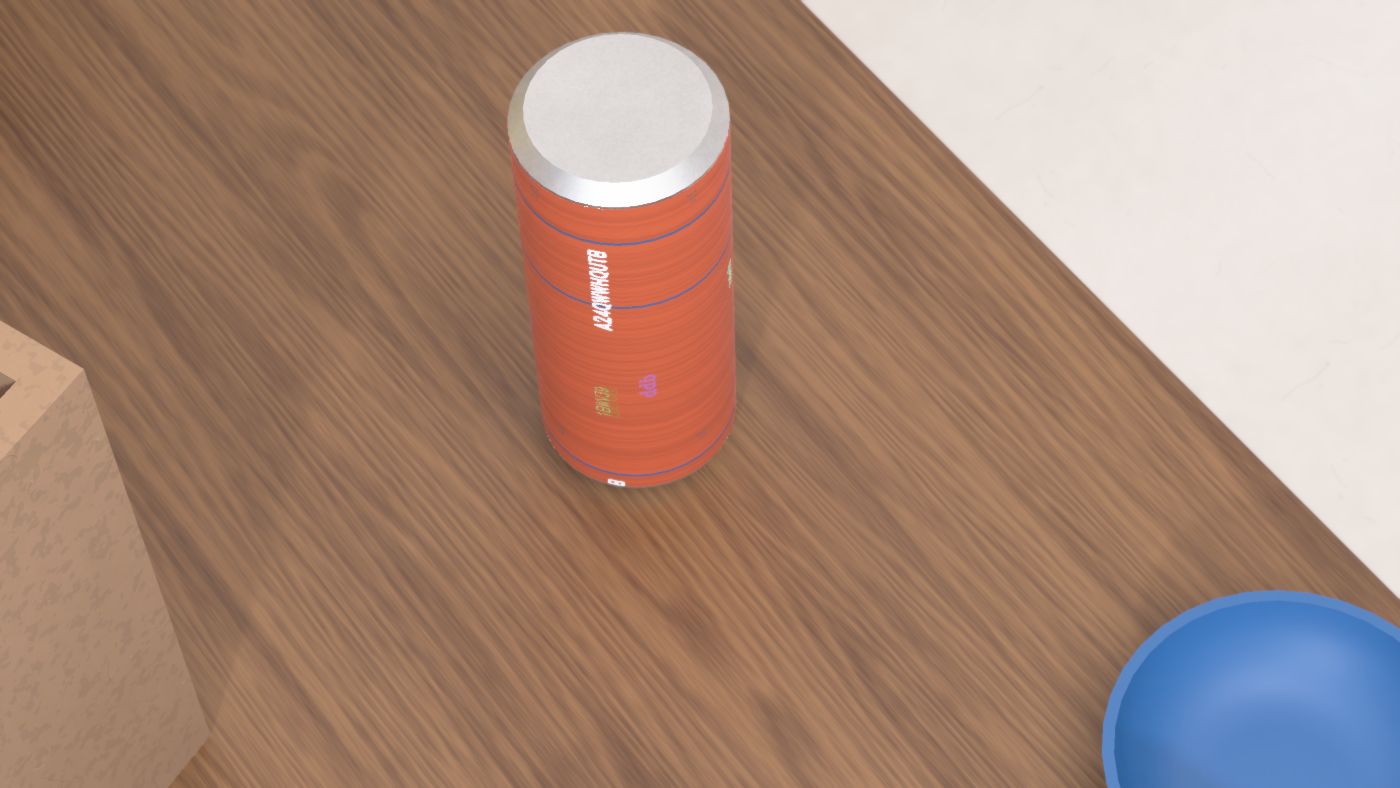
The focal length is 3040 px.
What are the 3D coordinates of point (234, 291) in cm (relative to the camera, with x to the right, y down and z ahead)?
(-13.1, -2.9, 85.7)

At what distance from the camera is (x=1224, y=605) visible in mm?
768

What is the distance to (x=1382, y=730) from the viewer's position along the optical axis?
76.7cm

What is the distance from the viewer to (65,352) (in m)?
0.847

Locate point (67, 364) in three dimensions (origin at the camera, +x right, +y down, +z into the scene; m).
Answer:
(-0.133, -0.006, 0.639)

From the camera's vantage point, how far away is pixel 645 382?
0.771m

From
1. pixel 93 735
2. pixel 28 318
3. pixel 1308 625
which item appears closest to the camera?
pixel 93 735

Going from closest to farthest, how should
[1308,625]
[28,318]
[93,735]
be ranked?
[93,735] < [1308,625] < [28,318]

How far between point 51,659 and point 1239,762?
296 mm

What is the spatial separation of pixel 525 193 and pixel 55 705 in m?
0.162

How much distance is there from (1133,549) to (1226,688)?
0.049 metres

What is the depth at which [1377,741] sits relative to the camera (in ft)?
2.515

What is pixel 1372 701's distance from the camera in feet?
2.524

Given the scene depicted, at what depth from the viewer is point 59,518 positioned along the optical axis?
0.659m

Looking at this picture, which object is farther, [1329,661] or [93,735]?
[1329,661]

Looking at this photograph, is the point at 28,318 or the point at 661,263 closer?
the point at 661,263

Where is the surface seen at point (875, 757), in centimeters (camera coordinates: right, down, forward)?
(4.5, 9.3, 77.3)

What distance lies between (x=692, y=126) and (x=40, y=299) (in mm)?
235

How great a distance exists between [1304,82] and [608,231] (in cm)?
138.8

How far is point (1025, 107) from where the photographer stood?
2021 mm

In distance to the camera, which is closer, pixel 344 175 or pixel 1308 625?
pixel 1308 625

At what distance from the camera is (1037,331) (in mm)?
844

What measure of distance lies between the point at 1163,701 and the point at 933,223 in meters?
0.167
